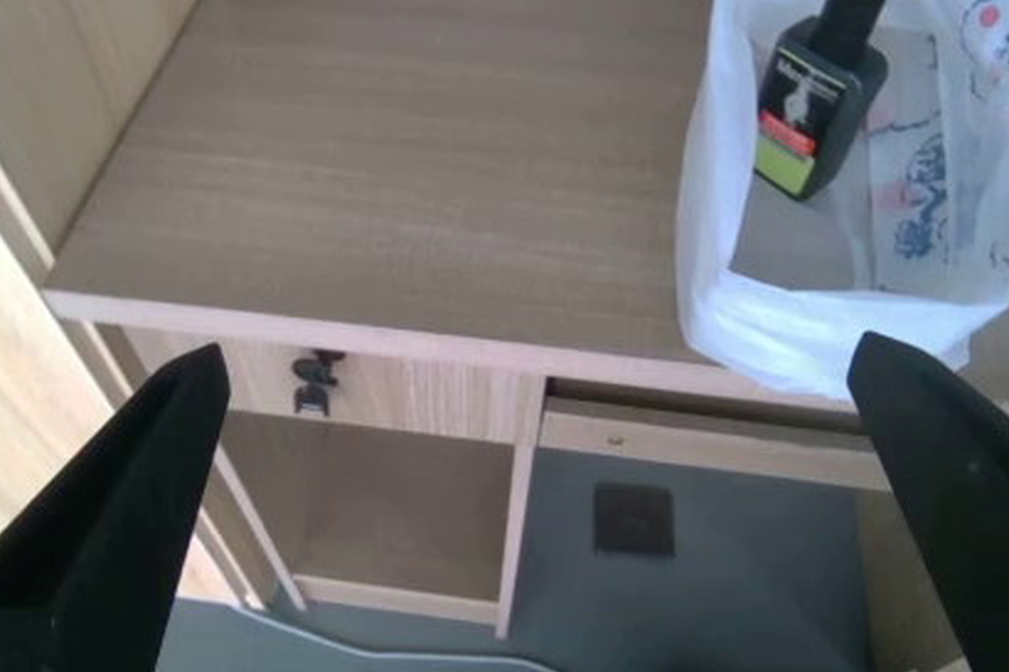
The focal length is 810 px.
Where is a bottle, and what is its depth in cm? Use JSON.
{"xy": [823, 80], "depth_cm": 45.8}
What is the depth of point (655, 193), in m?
0.52
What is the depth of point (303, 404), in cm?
53.4
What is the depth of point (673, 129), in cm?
55.9
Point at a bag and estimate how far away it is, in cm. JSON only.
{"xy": [899, 259], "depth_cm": 48.5}
